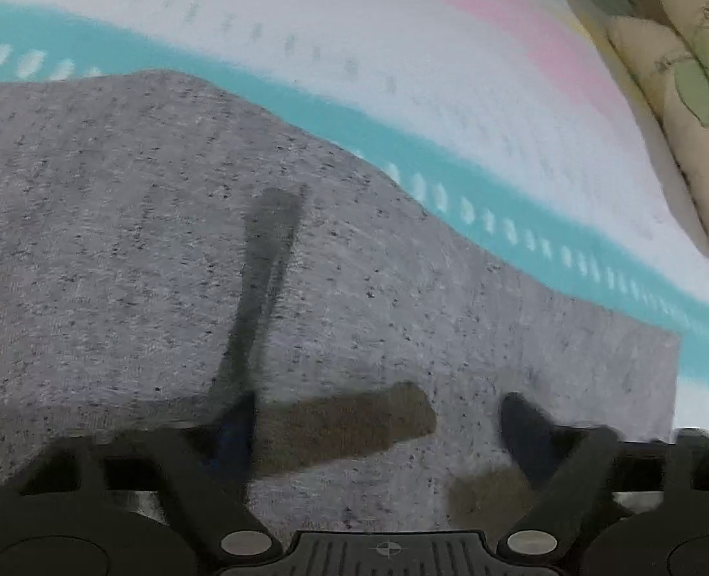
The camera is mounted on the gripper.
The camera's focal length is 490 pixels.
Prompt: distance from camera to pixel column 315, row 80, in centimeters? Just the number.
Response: 26

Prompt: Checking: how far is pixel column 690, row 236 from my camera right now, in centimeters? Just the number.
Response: 52

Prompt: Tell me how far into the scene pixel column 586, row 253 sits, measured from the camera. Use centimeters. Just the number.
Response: 34

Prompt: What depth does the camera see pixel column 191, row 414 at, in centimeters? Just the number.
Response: 15

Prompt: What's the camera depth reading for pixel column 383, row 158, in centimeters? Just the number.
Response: 26

